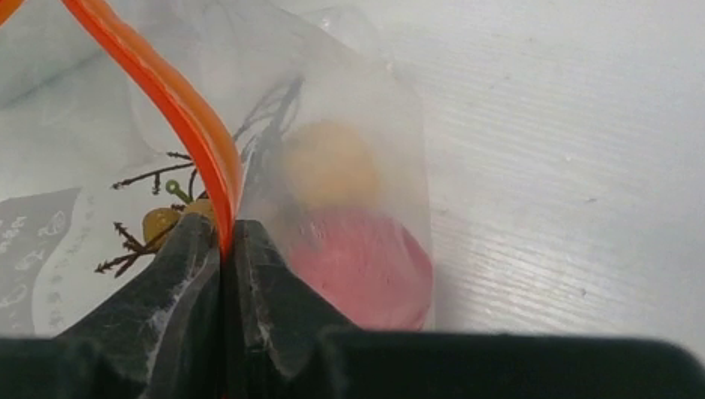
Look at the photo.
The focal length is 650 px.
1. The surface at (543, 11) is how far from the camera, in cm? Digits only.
38.7
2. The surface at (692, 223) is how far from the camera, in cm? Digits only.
34.1
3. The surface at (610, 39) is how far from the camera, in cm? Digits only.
37.3
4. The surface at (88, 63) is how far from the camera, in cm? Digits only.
46.6
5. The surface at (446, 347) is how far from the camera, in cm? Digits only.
3.6
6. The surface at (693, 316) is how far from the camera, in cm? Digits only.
33.2
